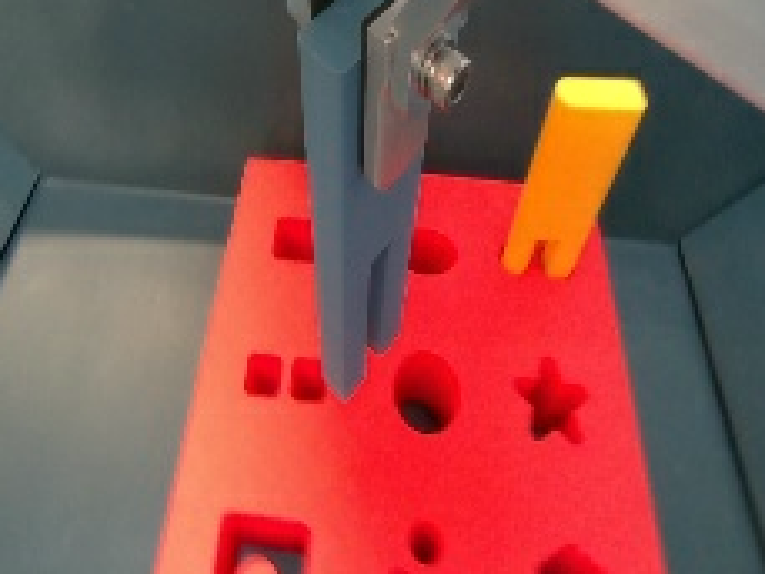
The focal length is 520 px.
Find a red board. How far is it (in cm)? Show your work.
Location: (486, 482)
Opposite edges: (192, 407), (633, 407)
Size in pixels = 633 - 192 = 441 px
Real size ≈ 23.0 cm
Depth = focal length * real size / size in pixels = 520 * 23.0 / 441 = 27.1 cm
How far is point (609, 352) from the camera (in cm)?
28.5
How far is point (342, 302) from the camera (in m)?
0.187
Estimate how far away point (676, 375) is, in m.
0.333
